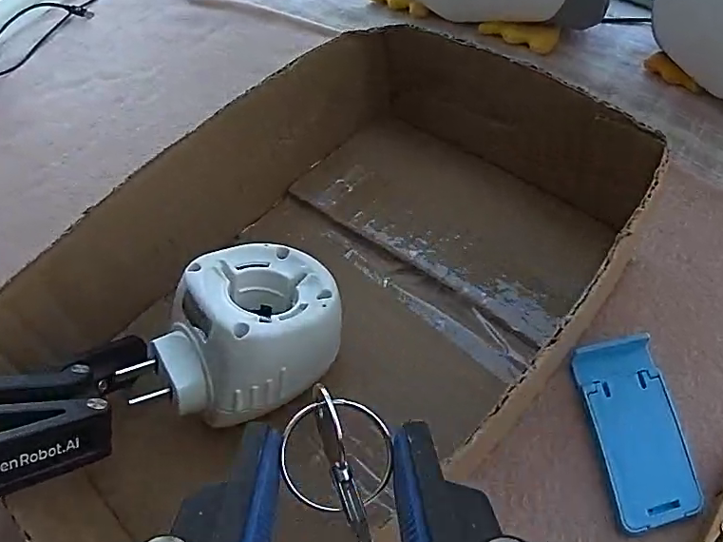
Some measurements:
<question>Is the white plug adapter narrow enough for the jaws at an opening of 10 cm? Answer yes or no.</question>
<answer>Yes</answer>
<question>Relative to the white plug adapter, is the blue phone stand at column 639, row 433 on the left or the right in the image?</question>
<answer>right</answer>
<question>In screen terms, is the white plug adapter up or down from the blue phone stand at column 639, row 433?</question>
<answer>up</answer>
